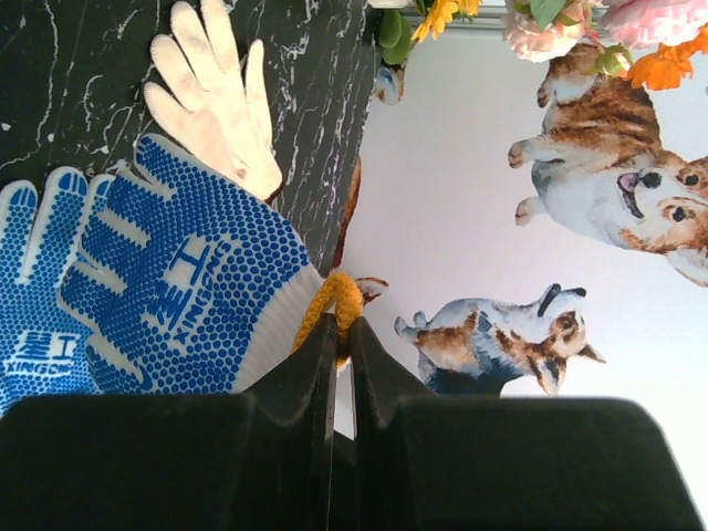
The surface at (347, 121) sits 26.9 in from the camera.
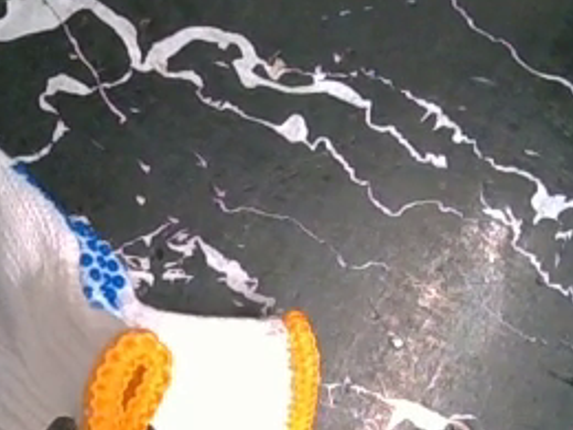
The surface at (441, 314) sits 9.1 in from the camera.
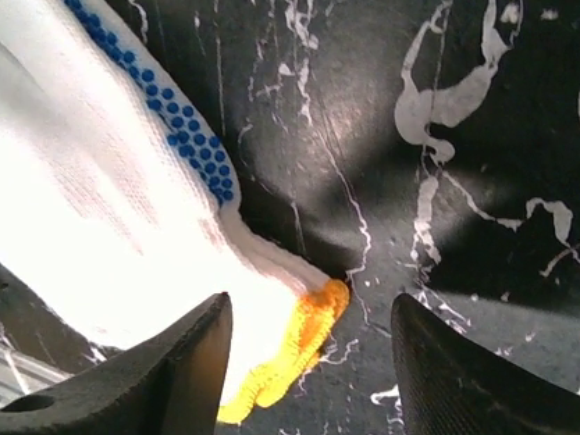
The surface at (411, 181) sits 5.4 in from the camera.
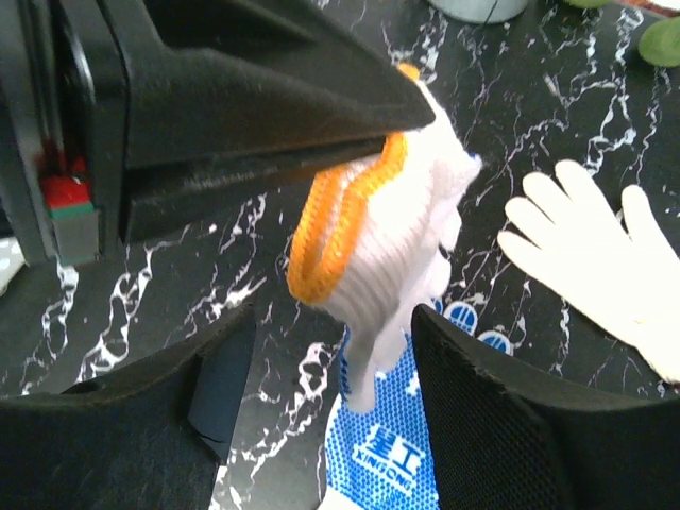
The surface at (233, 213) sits 14.4 in from the camera.
